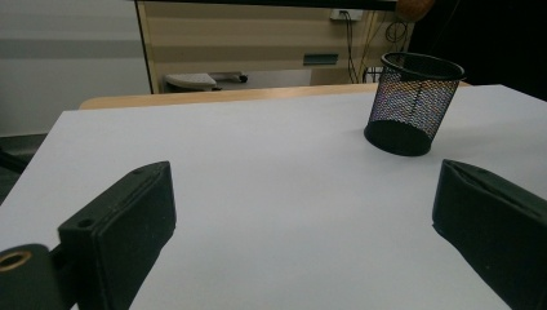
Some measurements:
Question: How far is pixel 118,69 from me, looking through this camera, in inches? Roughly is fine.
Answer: 49

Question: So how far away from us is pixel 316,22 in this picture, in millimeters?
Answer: 1436

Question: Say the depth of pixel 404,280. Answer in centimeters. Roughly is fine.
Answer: 19

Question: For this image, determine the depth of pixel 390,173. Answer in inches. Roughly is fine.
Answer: 12

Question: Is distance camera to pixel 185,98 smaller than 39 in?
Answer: Yes.

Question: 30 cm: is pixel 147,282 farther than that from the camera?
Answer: No.

